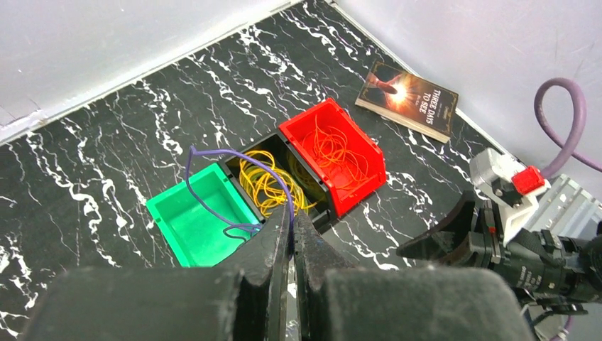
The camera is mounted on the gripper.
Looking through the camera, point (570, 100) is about 54.5 cm away.
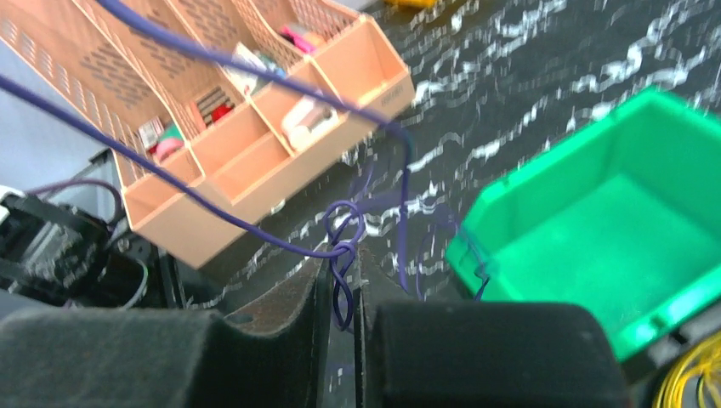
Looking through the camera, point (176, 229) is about 36.0 cm away.
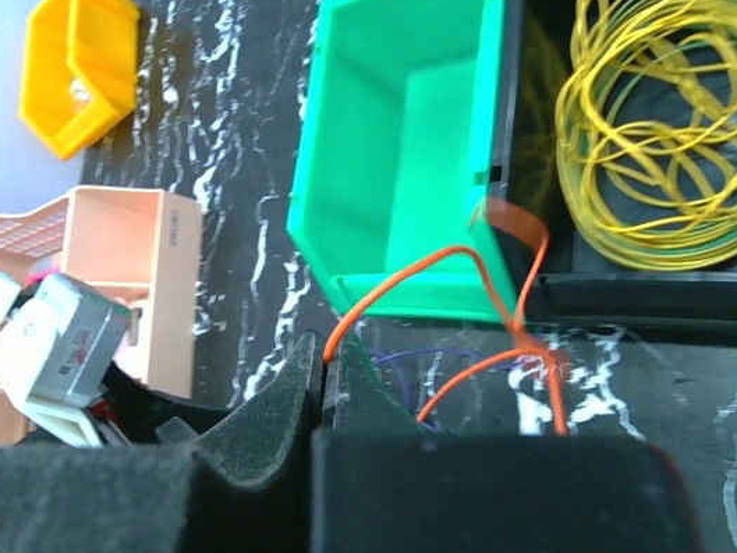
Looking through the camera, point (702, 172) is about 27.2 cm away.
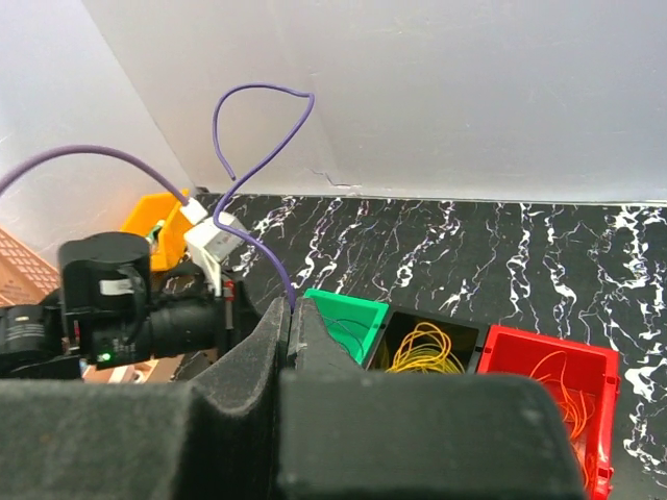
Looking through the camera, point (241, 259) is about 83.4 cm away.
